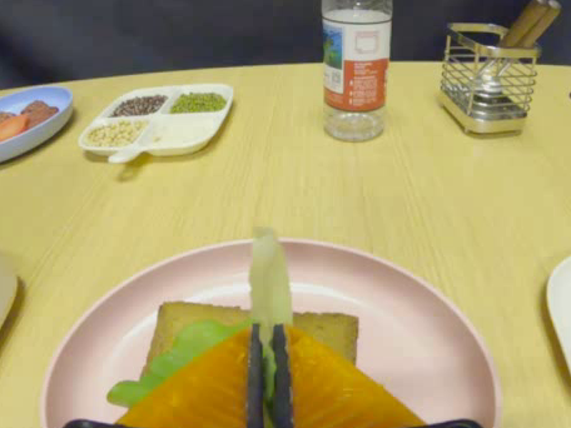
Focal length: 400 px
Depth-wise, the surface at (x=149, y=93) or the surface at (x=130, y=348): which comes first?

surface at (x=130, y=348)

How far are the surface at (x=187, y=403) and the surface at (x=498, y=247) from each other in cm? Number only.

24.3

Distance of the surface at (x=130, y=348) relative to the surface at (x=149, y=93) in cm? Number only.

40.3

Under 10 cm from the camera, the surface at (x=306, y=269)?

no

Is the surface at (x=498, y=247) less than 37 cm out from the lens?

yes

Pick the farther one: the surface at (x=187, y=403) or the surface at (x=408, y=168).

surface at (x=408, y=168)

